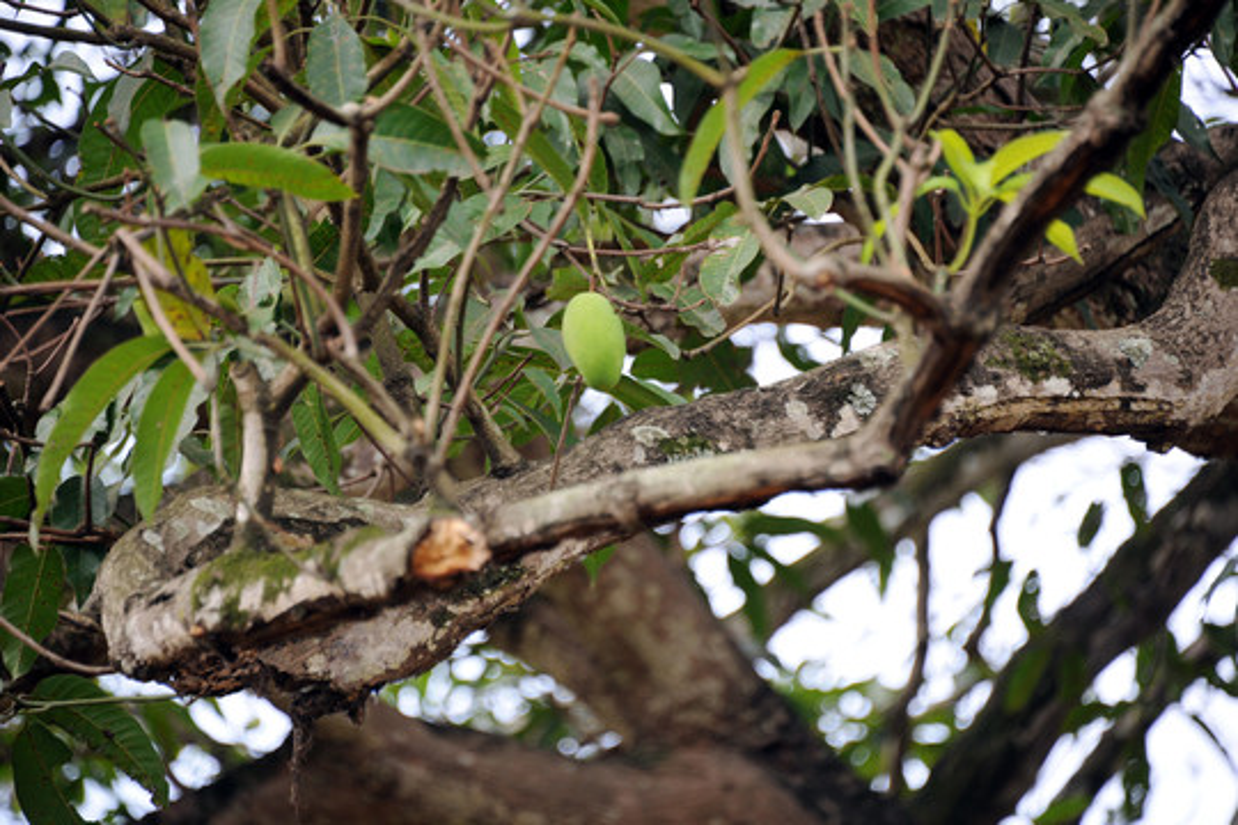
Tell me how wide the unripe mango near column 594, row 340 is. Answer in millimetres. Probably around 57 millimetres.
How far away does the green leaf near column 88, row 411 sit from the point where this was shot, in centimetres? About 175.3 centimetres.
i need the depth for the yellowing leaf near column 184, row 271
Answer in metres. It's 1.801 metres away.
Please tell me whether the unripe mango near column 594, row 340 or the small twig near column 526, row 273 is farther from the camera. Probably the unripe mango.
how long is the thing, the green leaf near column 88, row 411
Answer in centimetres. About 20.2 centimetres, I think.
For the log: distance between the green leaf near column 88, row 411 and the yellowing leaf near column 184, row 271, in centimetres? Roughly 15.4 centimetres in a straight line.
